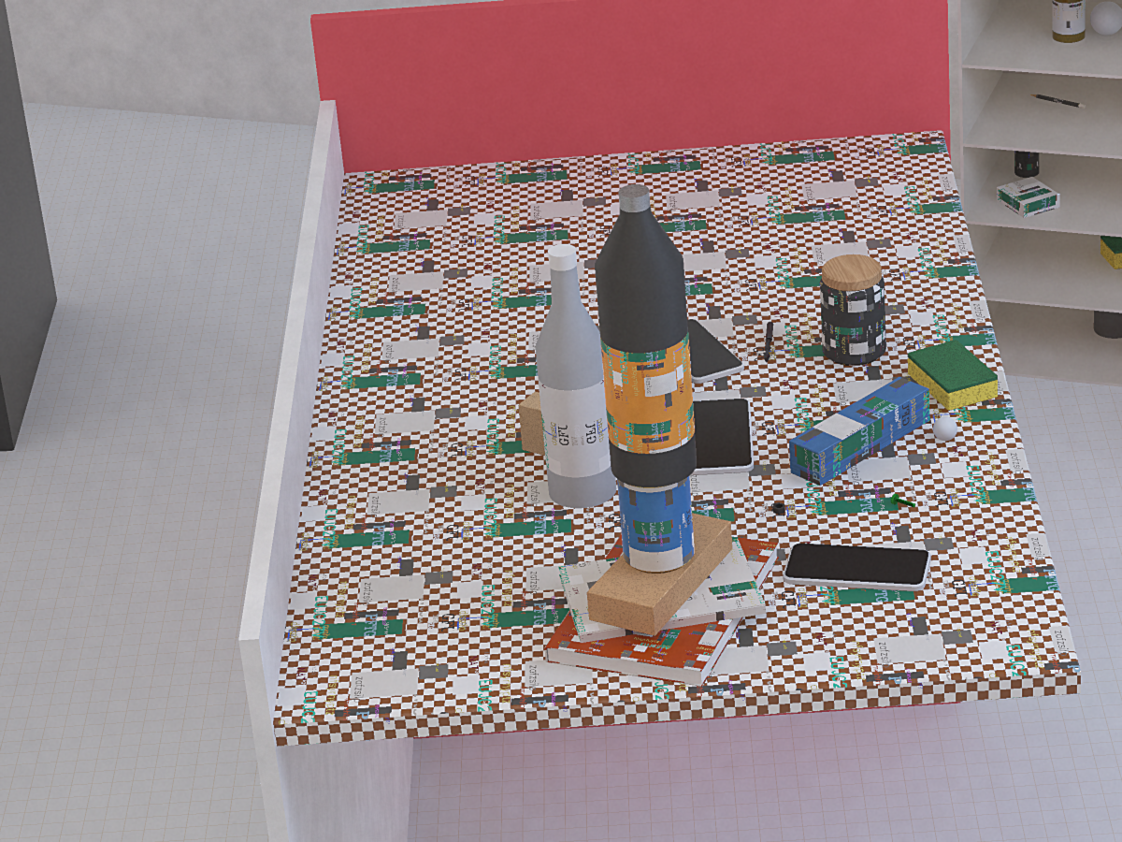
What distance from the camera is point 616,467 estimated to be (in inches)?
127.52

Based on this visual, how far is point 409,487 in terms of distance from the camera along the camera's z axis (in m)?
3.607

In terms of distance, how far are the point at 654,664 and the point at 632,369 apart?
307mm

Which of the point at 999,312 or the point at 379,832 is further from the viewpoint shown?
the point at 999,312

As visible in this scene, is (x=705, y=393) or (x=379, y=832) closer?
(x=705, y=393)

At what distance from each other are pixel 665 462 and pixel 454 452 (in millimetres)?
508

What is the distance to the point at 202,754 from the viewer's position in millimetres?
4820

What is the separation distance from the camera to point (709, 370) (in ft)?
12.372

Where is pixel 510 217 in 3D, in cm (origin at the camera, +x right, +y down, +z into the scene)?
(-6.7, -26.7, 418.8)

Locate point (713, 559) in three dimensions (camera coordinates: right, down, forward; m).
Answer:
(0.160, 0.146, 3.348)

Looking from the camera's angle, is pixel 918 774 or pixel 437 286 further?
pixel 918 774

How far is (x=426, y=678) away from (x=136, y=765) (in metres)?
1.636

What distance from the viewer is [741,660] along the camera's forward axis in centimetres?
325.8

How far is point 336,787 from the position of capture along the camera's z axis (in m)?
3.745

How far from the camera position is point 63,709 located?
4953 mm

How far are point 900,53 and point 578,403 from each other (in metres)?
1.015

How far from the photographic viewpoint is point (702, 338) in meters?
3.842
